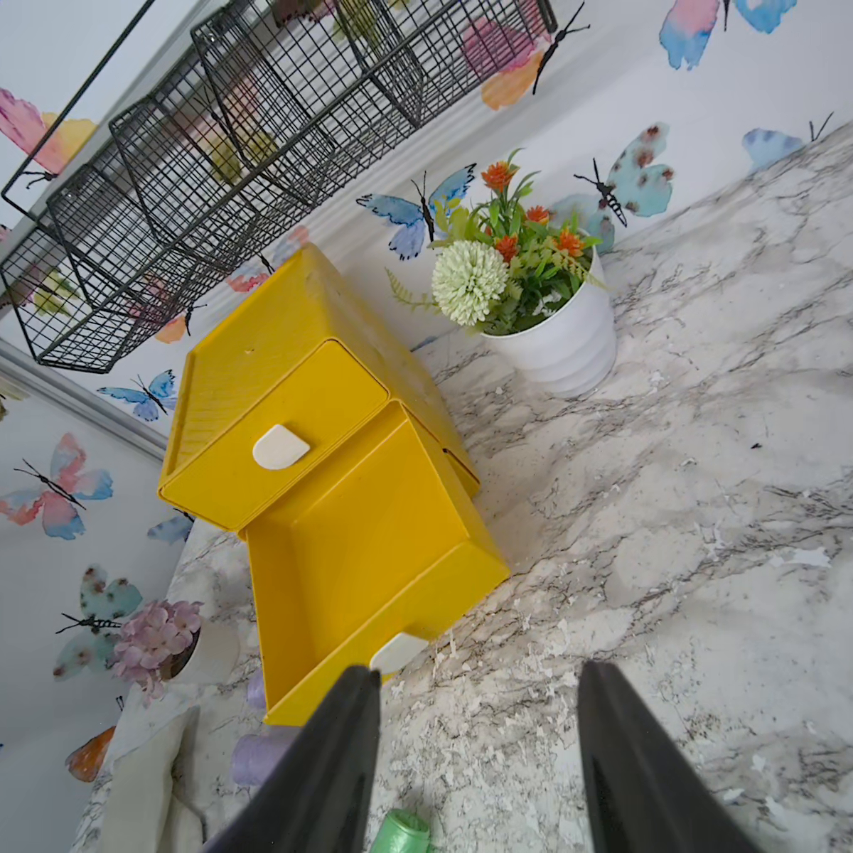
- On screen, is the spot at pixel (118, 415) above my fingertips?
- Yes
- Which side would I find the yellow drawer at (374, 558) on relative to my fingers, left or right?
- Left
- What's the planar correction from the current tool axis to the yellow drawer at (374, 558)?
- 8.1 centimeters left, 19.1 centimeters down
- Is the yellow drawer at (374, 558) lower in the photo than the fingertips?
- No
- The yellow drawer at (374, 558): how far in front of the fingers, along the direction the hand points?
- Approximately 25.5 centimeters
